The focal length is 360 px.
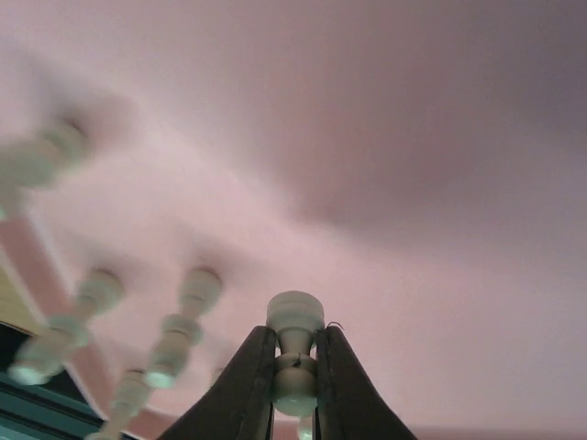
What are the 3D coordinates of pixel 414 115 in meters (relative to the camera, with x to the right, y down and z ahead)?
(0.033, -0.029, 0.098)

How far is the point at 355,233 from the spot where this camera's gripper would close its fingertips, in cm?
4.2

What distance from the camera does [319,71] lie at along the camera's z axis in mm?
95

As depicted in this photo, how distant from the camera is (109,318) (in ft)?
0.499

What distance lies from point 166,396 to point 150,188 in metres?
0.116

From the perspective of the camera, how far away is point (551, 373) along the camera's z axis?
142 millimetres

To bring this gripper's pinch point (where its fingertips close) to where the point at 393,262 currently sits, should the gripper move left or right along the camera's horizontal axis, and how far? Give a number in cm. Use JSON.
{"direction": "right", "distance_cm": 3.3}

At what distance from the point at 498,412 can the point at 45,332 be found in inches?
7.24

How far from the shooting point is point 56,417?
0.206m

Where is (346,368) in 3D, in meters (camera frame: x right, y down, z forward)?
(0.010, 0.029, 0.069)

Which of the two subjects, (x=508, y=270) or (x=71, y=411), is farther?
(x=71, y=411)

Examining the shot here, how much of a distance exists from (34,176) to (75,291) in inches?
2.20

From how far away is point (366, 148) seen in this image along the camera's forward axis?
0.340 feet

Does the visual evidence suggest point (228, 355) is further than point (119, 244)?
Yes

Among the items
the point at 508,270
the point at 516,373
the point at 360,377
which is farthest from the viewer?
the point at 516,373

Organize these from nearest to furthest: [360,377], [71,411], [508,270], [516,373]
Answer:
[360,377]
[508,270]
[516,373]
[71,411]

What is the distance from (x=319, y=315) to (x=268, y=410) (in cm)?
2.5

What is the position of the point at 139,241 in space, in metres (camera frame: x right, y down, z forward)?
(-0.056, 0.008, 0.130)

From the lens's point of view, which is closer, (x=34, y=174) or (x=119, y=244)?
(x=34, y=174)

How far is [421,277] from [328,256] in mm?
33

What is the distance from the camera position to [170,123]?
0.106 m

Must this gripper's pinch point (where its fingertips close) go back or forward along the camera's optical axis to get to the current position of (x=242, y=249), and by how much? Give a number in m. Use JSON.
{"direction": "forward", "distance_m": 0.031}

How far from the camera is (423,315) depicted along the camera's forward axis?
0.439 feet

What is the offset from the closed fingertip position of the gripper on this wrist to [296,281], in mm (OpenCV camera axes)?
(0, -11, 36)

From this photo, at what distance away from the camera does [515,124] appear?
9.6 cm

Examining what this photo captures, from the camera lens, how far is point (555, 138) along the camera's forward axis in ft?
0.318
